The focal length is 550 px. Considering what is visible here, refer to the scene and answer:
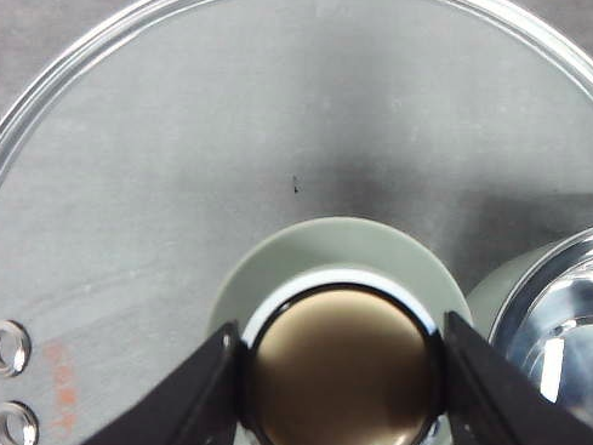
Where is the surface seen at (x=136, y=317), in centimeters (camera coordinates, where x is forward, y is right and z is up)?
(47.3, -13.1, -7.7)

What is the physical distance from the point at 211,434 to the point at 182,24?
51.1 centimetres

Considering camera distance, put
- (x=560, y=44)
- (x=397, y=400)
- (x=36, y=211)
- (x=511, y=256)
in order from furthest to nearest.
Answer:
1. (x=36, y=211)
2. (x=511, y=256)
3. (x=560, y=44)
4. (x=397, y=400)

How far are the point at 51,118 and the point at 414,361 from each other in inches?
19.62

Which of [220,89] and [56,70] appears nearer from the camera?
[56,70]

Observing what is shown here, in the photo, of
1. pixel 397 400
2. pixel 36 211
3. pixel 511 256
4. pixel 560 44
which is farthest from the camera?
pixel 36 211

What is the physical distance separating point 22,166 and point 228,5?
0.798 ft

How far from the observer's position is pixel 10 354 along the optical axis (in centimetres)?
47.1

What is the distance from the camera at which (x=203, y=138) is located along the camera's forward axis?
0.51 m

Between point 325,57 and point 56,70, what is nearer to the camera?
point 56,70

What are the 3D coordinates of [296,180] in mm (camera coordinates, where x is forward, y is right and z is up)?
(497, 0, 38)

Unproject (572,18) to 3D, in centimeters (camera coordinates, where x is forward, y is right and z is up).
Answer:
(51.9, 27.4, 20.2)

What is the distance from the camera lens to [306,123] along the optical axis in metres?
0.51

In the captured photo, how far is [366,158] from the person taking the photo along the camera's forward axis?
0.50 metres

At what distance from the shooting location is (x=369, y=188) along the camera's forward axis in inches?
19.30

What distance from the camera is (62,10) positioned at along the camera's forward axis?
0.56 meters

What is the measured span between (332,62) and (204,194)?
0.580 ft

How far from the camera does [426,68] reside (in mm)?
518

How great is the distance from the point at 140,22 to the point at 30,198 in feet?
1.27

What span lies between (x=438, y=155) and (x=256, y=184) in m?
0.17

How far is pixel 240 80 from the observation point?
20.75 inches

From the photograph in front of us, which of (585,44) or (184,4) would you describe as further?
(585,44)

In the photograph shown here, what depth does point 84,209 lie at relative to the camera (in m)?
0.50
